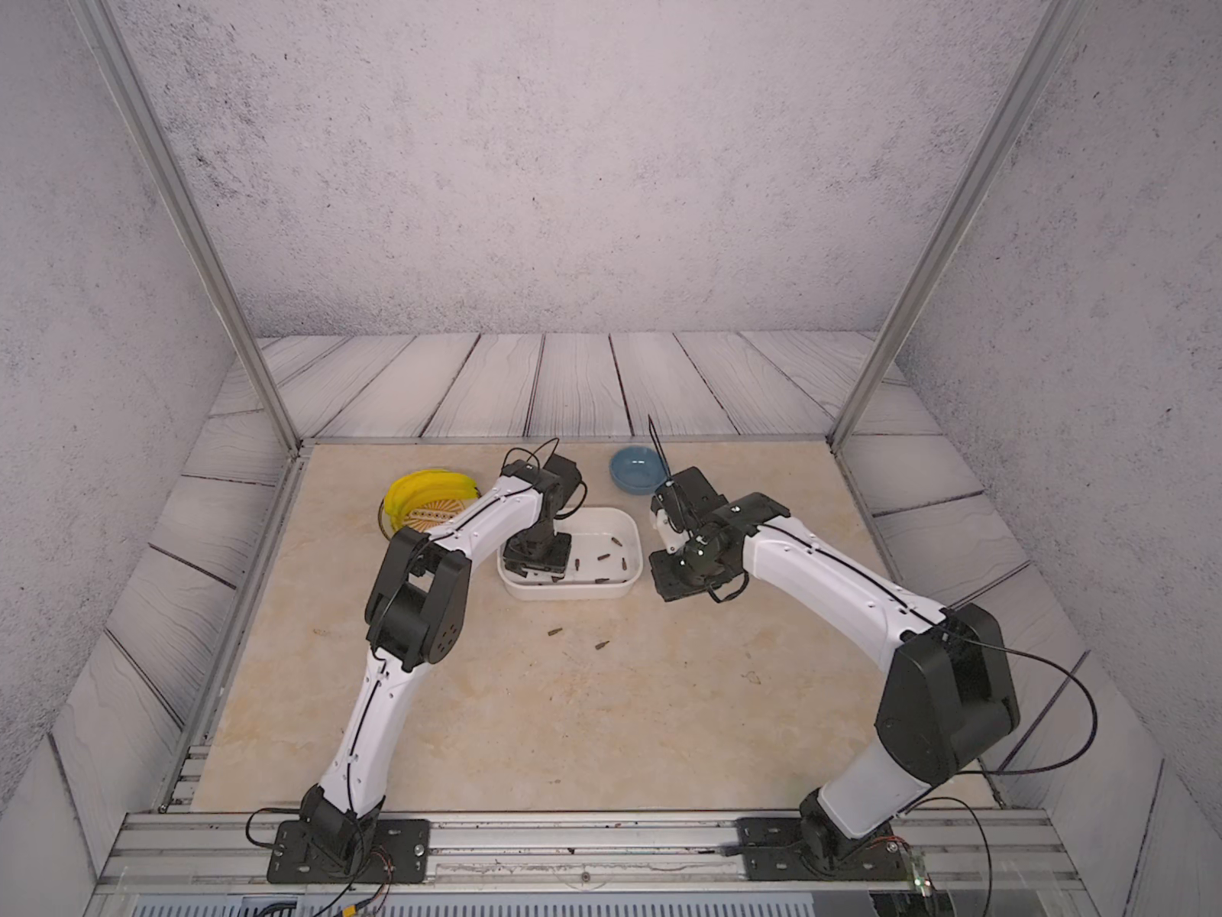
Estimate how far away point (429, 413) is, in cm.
121.8
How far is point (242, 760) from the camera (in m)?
0.828
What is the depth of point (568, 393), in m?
1.187
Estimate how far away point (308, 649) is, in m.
0.937
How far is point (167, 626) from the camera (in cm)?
85.5
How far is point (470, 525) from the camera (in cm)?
65.7
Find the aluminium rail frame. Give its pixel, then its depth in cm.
(512, 863), 74.1 cm
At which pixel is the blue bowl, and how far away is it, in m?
(632, 469), 1.165 m
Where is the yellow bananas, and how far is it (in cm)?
(408, 490), 107.8 cm
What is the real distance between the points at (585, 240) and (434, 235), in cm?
24.7
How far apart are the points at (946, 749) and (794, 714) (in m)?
0.452
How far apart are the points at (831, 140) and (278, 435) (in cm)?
112.2
